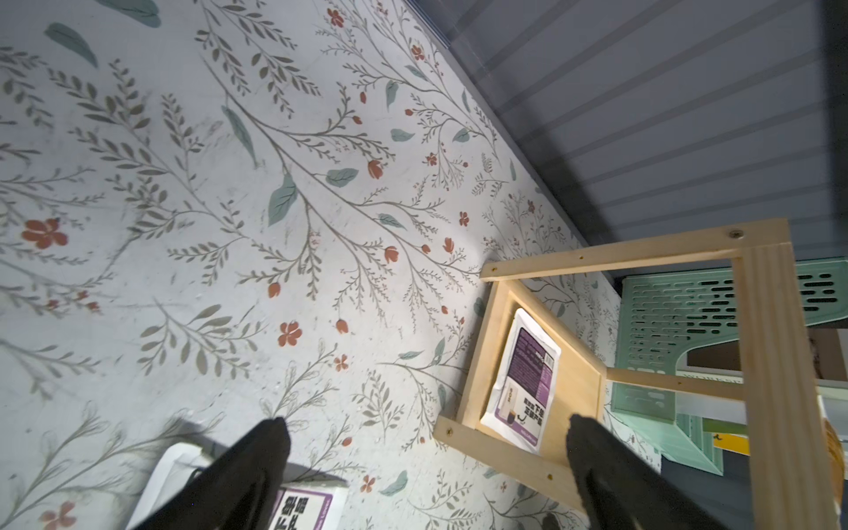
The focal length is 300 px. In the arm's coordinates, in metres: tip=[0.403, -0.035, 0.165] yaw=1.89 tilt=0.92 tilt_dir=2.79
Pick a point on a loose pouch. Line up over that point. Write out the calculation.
Loose pouch: pixel (303, 505)
Spot straight below the gripper: (291, 378)
Gap right in the image ≈ 0.011 m
Gap up in the image ≈ -0.074 m
Image right, in the arm's axes = (cos(yaw), sin(yaw)) = (cos(1.89), sin(1.89)) = (-0.314, 0.949)
Image up, in the arm's axes = (-sin(yaw), cos(yaw)) = (-0.949, -0.314)
Move = gap right × image right + gap up × image up = 0.011 × (-0.314, 0.949) + (-0.074) × (-0.949, -0.314) = (0.067, 0.034) m
Target = tip + move = (0.403, -0.035) + (0.067, 0.034) = (0.470, -0.001) m
Distance to move = √(0.067² + 0.034²) = 0.075 m
Lined up before the move (within 0.02 m)? 0.075 ≥ 0.02, so no
